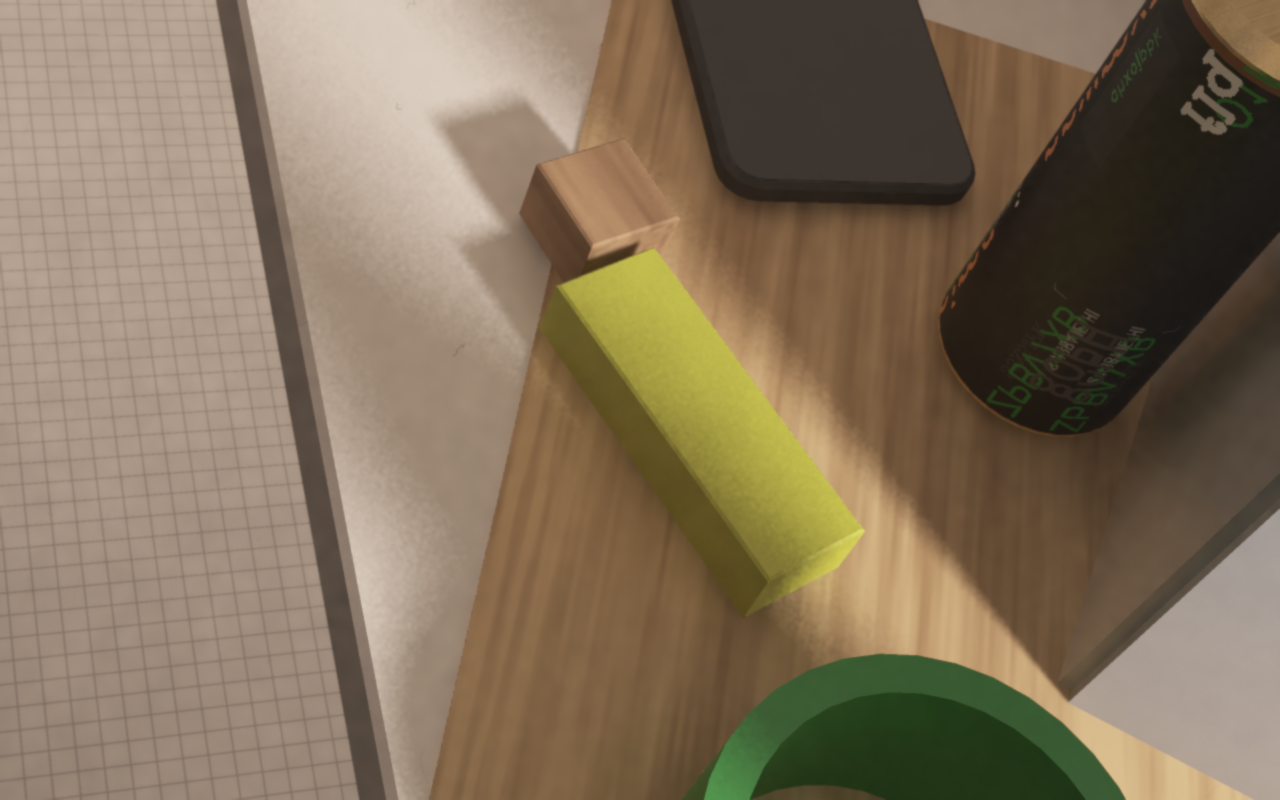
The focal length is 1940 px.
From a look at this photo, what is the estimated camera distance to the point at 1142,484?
46.0 centimetres

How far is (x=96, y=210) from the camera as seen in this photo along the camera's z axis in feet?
3.966

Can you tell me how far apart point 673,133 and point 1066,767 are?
20.4 cm

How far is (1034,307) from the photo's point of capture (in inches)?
17.66

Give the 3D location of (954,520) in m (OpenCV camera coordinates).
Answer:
(0.075, 0.029, 0.461)

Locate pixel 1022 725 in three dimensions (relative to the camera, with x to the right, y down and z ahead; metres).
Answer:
(0.075, 0.063, 0.378)

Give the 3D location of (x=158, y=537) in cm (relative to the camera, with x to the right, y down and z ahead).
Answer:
(-27.3, 7.8, 110.0)

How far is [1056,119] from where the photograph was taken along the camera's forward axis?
21.54 inches

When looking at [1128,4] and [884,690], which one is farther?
[1128,4]

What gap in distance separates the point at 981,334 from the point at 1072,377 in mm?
24

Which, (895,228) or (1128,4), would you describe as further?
(1128,4)

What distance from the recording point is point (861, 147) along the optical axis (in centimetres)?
50.8

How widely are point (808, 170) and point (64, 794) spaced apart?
668mm

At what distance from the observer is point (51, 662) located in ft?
3.425

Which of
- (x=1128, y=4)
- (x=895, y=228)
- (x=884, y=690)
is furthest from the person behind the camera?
(x=1128, y=4)

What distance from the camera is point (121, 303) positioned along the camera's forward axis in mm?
1177

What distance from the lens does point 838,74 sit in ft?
1.709

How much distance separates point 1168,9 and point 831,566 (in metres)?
0.141

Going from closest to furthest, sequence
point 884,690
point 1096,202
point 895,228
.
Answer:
point 884,690
point 1096,202
point 895,228

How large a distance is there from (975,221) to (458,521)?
175 mm

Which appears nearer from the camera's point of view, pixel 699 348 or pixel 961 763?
pixel 961 763

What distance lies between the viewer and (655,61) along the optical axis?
517mm
